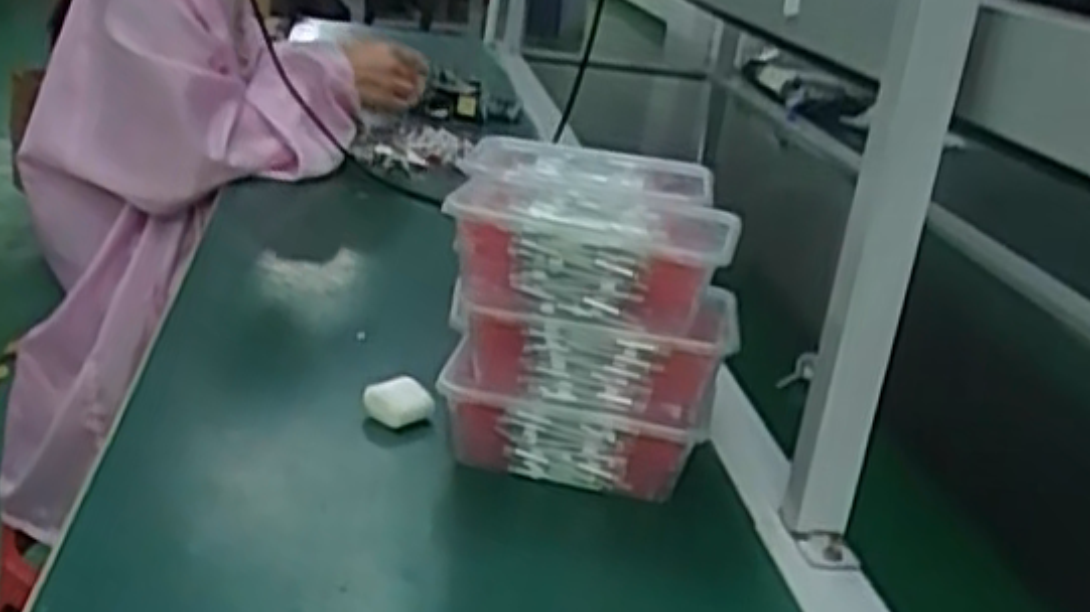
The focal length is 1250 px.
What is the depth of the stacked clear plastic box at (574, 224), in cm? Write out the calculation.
Opposite edges: (442, 209), (734, 251)
Real size ≈ 18.8 cm
Apparent size = sqrt((734 - 442)^2 + (251 - 209)^2) = 295 px
Distance from the camera = focal length * real size / apparent size = 1250 * 18.8 / 295 = 79.7 cm
